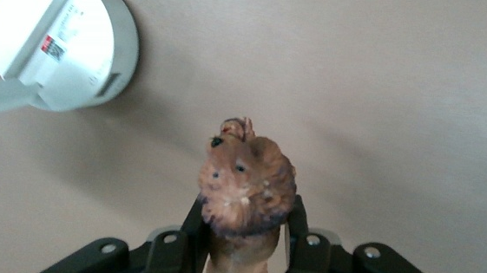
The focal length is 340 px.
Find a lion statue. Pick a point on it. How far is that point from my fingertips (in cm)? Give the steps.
Where the fingertips would meet: pixel (248, 226), depth ≈ 16.4 cm
Lion statue: pixel (245, 187), depth ≈ 11.1 cm
Forward = object depth - fingertip depth = 11.1 - 16.4 = -5.3 cm
Right of the fingertips ≈ 0.2 cm
Down from the fingertips ≈ -3.3 cm
Total distance = sqrt(forward^2 + right^2 + down^2) = sqrt((-5.3)^2 + 0.2^2 + (-3.3)^2) = 6.2 cm
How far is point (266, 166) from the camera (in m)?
0.12
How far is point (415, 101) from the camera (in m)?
0.27
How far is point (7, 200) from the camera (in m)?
0.34
